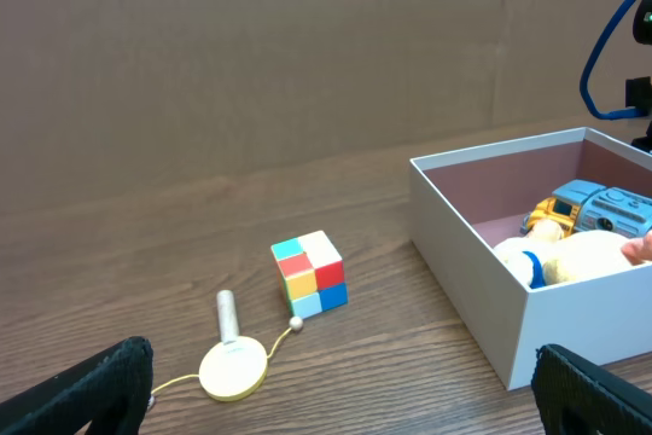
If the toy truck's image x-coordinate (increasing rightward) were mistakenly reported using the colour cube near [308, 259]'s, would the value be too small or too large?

too small

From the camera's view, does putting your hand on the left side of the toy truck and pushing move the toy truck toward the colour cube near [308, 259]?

no

